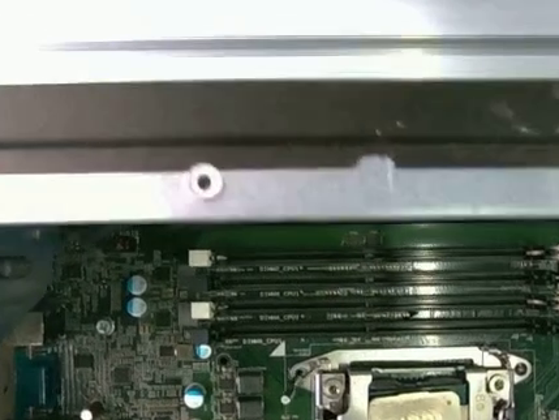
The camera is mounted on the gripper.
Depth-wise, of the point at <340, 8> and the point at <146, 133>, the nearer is the point at <146, 133>.
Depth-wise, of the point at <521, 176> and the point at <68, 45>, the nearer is the point at <521, 176>.
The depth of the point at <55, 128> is 0.067 metres.
